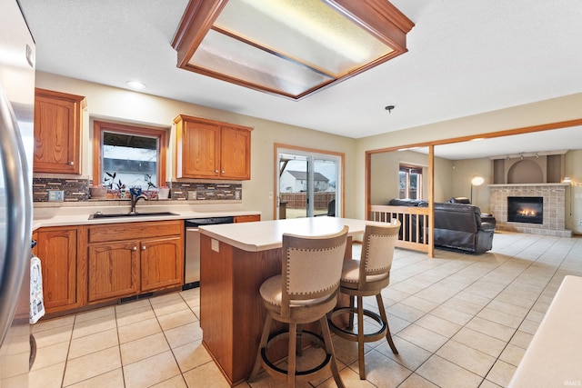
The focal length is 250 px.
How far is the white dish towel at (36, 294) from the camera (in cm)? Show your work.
Edges: (36, 256), (36, 323)
Actual span ≈ 35.6 cm
Span in the image = 323 − 256 = 67 px
Distance = focal length × actual span / span in the image = 250 × 35.6 / 67 = 132.8 cm
